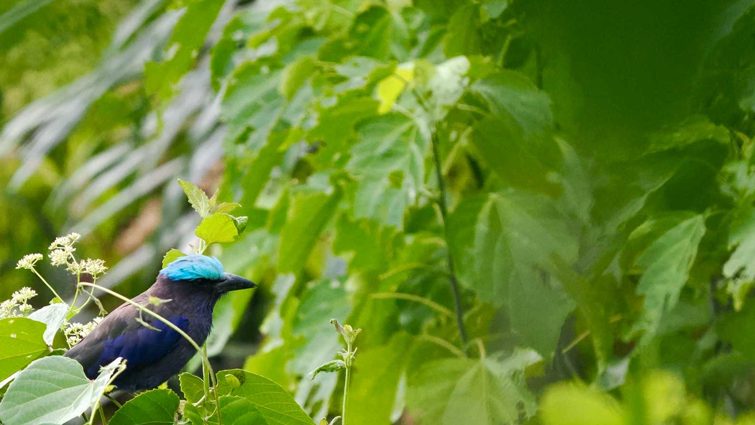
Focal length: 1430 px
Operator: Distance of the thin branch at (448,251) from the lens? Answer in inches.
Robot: 64.7
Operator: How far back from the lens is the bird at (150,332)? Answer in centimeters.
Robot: 139.1
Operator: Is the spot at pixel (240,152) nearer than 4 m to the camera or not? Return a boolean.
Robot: true
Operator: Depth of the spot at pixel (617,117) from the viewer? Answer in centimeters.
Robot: 61.0
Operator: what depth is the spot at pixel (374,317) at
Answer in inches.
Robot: 70.3
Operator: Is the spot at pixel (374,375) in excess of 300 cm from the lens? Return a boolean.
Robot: false
